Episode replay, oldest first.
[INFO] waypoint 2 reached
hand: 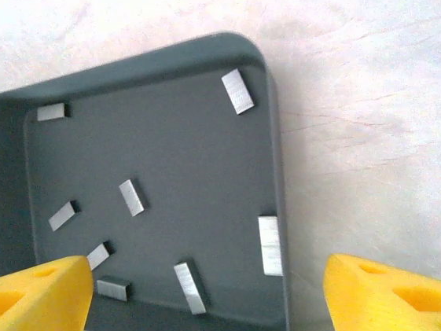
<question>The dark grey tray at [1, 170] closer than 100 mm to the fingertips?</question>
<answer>no</answer>
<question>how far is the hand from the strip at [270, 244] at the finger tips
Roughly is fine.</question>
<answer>about 106 mm</answer>
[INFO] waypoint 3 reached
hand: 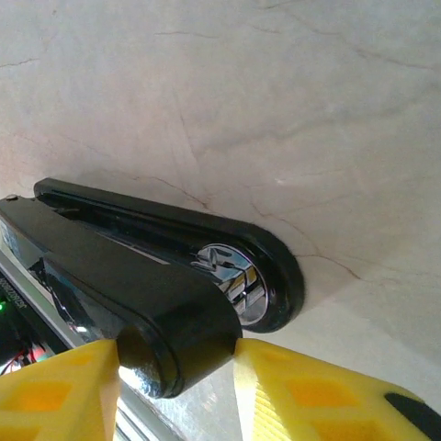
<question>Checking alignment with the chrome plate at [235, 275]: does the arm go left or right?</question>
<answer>right</answer>
